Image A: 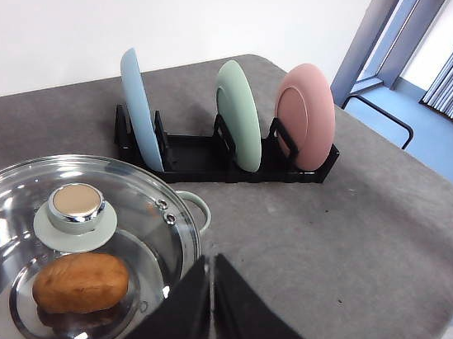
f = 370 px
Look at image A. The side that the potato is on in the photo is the left.
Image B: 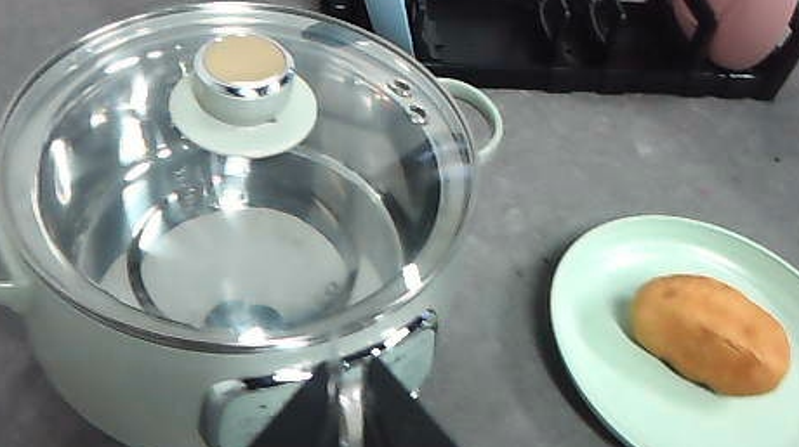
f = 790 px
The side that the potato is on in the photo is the right.
